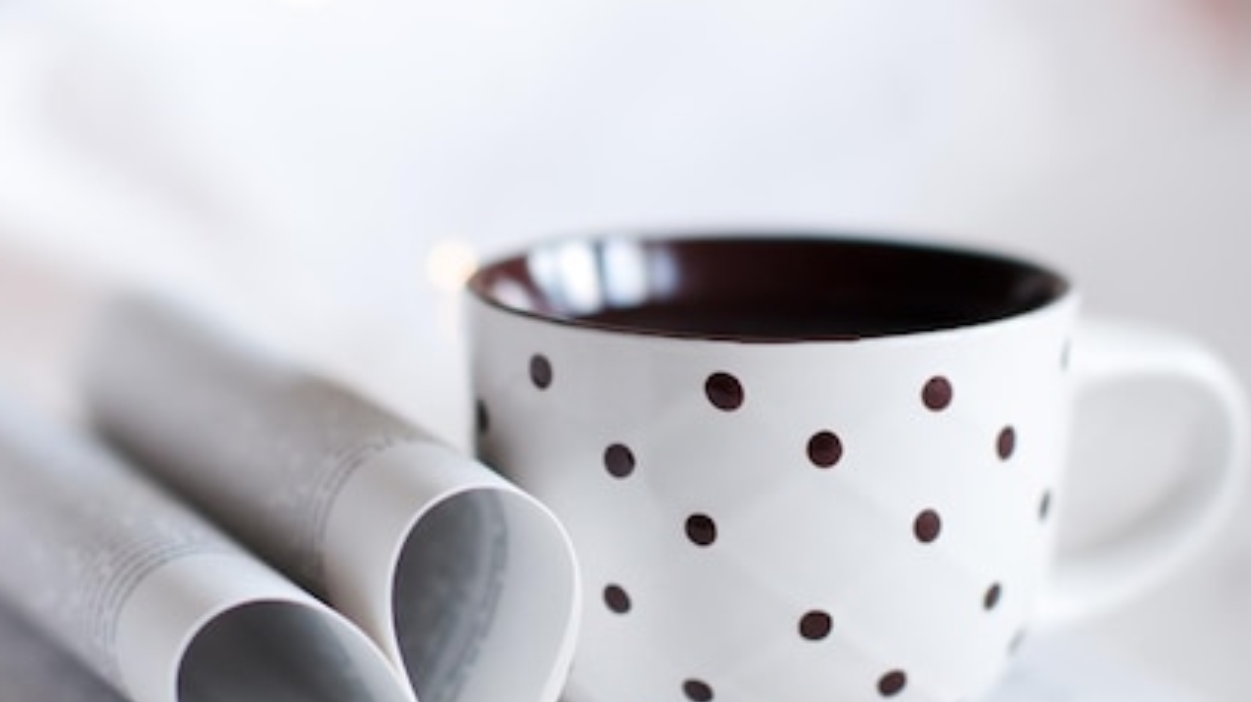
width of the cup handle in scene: 3.1 cm
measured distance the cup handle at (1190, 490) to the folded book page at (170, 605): 18.4 cm
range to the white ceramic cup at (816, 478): 48.7 cm
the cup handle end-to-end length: 4.8 cm
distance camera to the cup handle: 55.0 cm
